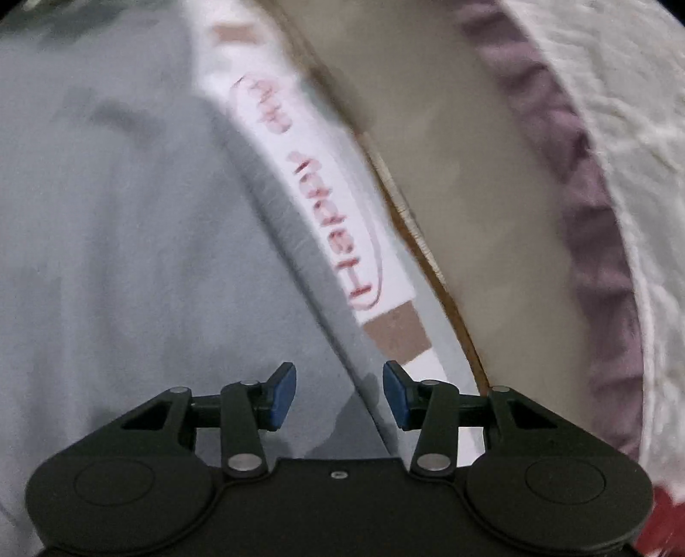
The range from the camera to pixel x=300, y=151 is 29 centimeters.
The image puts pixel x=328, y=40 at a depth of 33 centimeters.
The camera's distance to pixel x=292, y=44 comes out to 37 centimeters.
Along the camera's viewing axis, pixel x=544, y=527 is 3 centimeters out.
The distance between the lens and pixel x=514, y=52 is 17 centimeters.
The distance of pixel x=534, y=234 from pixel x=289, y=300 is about 19 centimeters.
